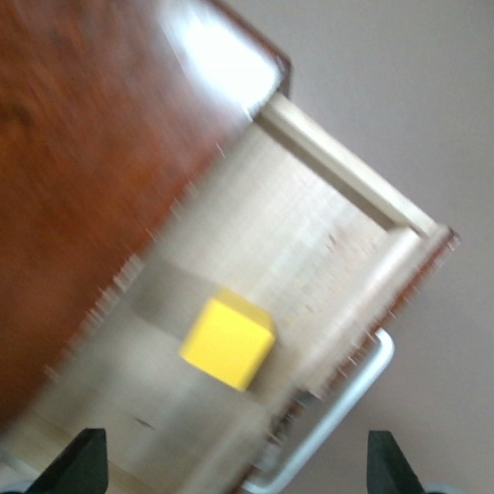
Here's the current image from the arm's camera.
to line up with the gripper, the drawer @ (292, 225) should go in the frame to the left.
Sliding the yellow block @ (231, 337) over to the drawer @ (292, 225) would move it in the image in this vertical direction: up.
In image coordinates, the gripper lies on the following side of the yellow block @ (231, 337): right.
